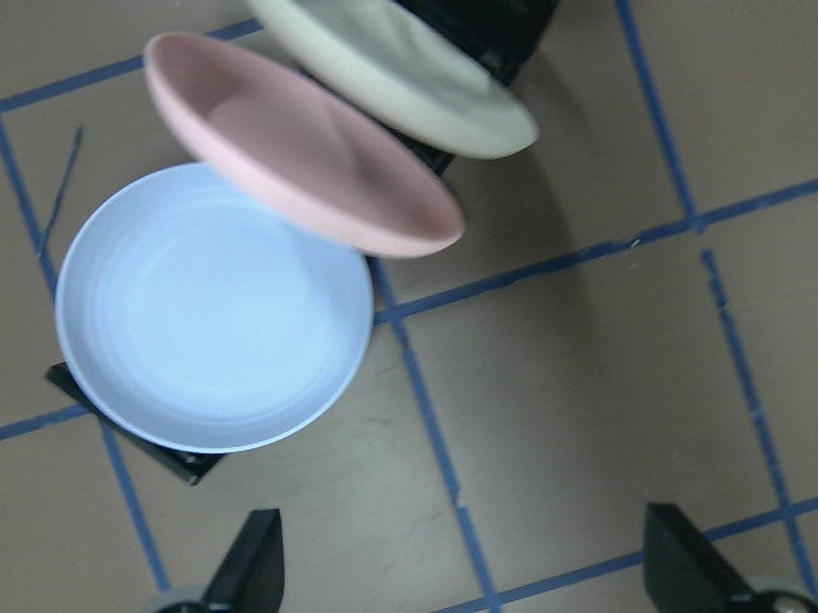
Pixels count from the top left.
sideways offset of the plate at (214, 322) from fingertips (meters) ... 0.157 left
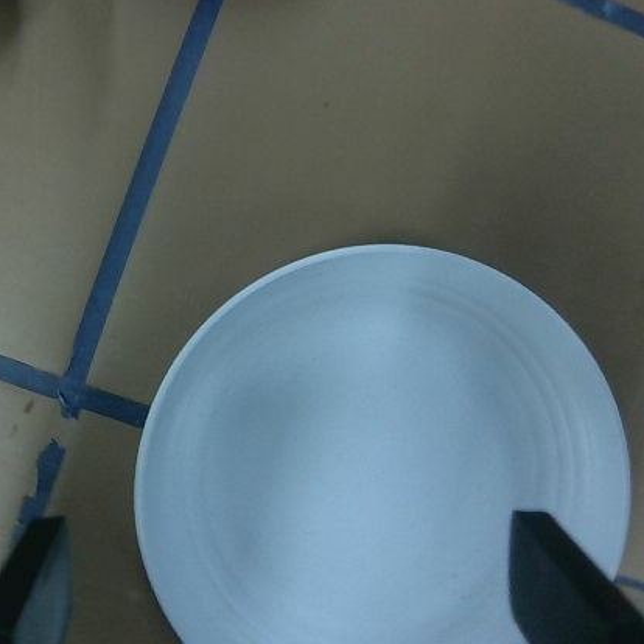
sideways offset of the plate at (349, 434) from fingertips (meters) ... 0.041 right
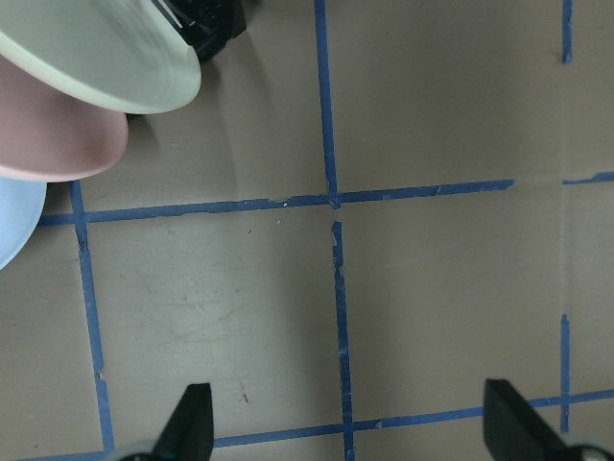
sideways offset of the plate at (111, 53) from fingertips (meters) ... 0.137 left
